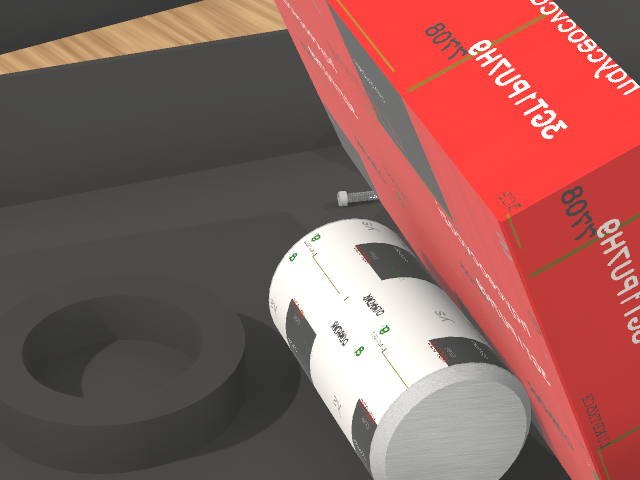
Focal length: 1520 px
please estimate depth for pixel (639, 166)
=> 426mm.
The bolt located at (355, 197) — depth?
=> 786mm.
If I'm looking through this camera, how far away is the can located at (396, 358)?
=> 563mm.
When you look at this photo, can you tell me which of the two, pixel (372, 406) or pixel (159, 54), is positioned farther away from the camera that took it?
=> Pixel (159, 54).
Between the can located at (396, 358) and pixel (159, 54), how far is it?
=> 280mm.
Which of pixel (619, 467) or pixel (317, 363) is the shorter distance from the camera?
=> Pixel (619, 467).
